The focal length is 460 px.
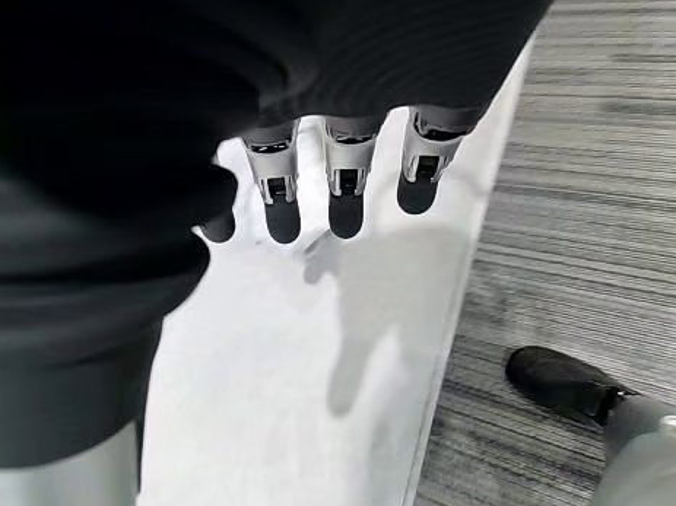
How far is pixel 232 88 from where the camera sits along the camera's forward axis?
0.063 m

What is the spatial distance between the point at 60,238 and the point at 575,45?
70.5 cm

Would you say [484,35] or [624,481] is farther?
[624,481]

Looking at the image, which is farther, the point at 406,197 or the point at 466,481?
the point at 466,481

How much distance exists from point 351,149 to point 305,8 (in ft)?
0.296

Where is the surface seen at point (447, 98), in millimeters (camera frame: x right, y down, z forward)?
(22, -32, 97)

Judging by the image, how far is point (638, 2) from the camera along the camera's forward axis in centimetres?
59.5

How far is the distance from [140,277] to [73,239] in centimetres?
1.0

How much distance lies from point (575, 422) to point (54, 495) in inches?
23.32

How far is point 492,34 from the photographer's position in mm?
80

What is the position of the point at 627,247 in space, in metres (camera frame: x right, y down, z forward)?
(0.336, -0.007, 0.568)

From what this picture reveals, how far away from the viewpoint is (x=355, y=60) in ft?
0.256

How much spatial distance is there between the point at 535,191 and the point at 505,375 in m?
0.234

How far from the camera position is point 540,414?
570mm

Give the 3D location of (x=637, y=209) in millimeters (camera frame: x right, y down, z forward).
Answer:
(348, -51, 569)

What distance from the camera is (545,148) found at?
0.611 meters

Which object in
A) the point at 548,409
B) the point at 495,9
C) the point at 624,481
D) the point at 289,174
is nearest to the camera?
the point at 495,9

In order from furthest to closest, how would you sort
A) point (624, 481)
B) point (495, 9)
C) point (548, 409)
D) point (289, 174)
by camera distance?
point (548, 409), point (624, 481), point (289, 174), point (495, 9)

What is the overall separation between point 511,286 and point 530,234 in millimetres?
70

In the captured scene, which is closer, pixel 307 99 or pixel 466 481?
pixel 307 99

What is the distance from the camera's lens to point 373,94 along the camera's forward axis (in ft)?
0.296

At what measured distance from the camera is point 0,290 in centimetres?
5.1

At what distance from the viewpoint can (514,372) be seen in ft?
1.856
